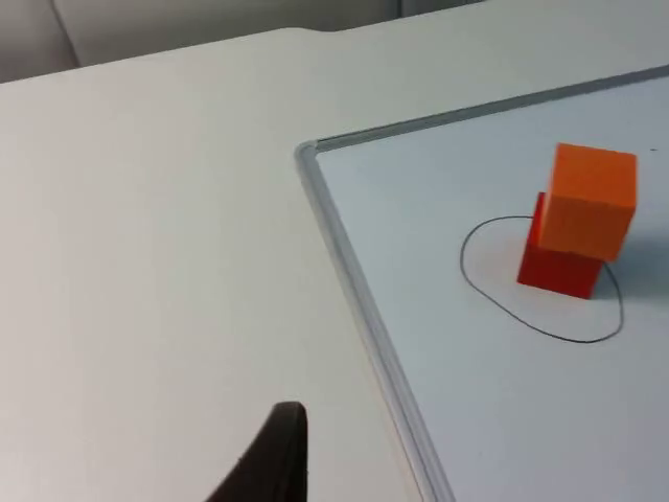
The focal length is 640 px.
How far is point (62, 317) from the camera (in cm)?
48.7
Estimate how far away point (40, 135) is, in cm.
64.0
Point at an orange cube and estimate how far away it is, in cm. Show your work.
Location: (591, 198)
Edge pixels: (580, 254), (600, 149)
Size in pixels = √((600 - 580)² + (254 - 149)²) = 107 px
True size ≈ 6.8 cm
Distance from the camera = focal length × true size / size in pixels = 640 × 6.8 / 107 = 40.7 cm
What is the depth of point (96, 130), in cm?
64.0
